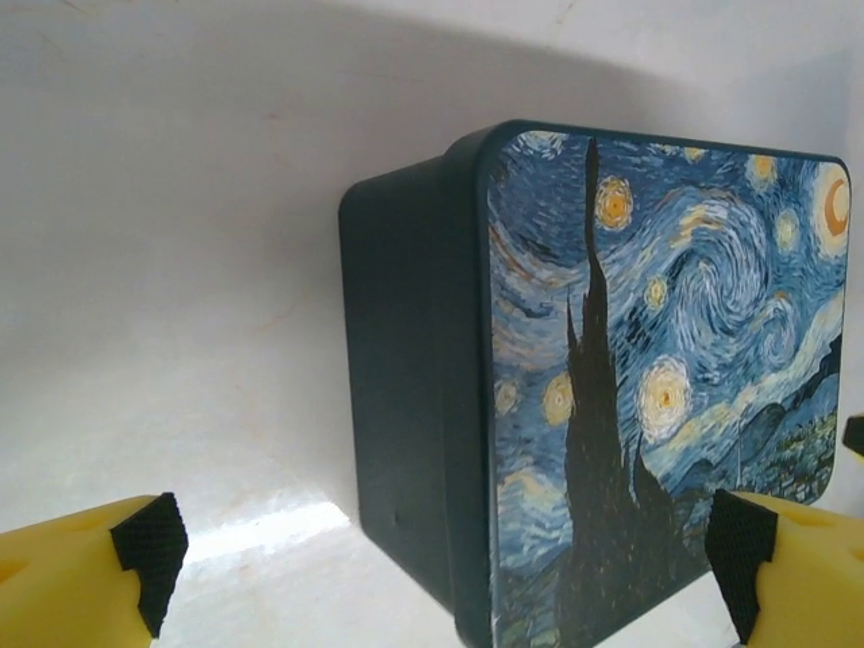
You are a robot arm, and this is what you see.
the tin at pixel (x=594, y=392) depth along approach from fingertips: 4 cm.
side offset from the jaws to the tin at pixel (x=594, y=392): Right by 4 cm.
